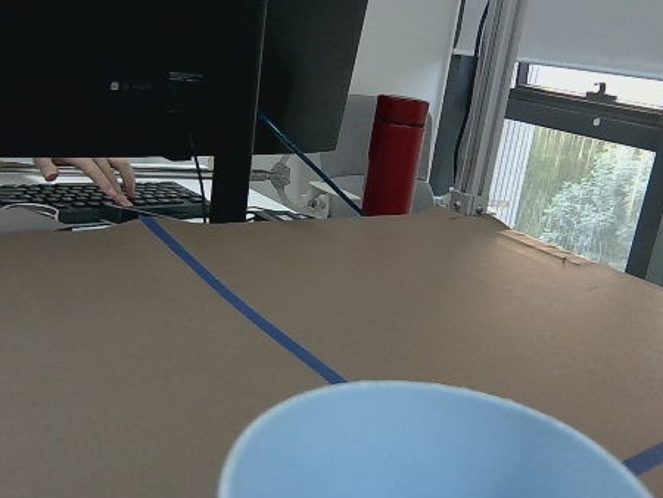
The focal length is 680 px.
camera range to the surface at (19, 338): 36.2 cm
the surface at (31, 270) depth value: 45.2 cm
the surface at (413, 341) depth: 43.2 cm
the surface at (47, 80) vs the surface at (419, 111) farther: The surface at (419, 111)
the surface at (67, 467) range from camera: 27.0 cm
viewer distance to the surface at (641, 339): 49.2 cm
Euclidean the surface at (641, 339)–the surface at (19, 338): 41.0 cm
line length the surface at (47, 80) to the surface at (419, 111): 39.8 cm
